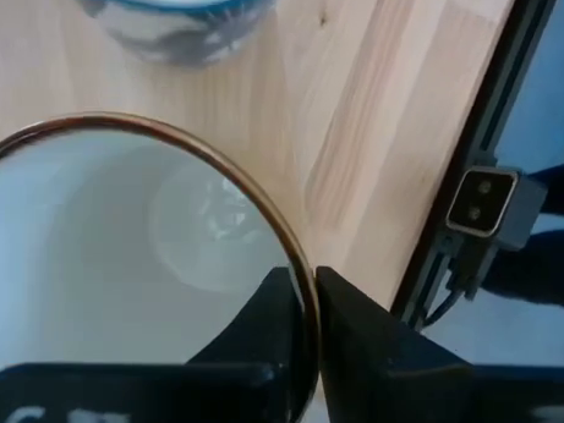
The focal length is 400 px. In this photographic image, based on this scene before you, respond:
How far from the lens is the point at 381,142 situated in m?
0.293

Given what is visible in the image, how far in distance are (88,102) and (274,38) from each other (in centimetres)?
10.8

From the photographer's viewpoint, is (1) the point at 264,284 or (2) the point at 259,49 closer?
(1) the point at 264,284

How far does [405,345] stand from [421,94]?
0.271 metres

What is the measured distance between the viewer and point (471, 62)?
309mm

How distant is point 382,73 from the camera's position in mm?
287

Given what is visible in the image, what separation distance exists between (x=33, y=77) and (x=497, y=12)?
32.6 cm

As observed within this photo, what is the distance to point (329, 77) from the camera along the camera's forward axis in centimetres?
27.6

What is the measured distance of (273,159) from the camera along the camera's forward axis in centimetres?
23.1

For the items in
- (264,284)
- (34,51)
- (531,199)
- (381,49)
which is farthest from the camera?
(381,49)

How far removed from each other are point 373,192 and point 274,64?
0.401 ft

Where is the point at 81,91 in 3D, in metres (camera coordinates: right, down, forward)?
(-0.107, -0.064, 0.205)

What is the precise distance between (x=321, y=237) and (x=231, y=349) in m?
0.226

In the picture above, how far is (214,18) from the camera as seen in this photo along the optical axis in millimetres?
110

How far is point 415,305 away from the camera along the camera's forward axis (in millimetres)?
300

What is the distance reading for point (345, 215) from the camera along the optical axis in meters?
0.294

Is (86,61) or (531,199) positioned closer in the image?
(86,61)

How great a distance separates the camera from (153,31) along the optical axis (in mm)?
115

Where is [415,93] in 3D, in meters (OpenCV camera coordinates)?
(0.098, -0.087, 0.297)

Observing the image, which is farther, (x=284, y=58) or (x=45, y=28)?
(x=284, y=58)

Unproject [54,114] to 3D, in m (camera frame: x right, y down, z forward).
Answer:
(-0.120, -0.051, 0.202)

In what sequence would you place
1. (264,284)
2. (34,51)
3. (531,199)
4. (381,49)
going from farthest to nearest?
(381,49) → (531,199) → (34,51) → (264,284)

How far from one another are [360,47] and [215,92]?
11.9cm
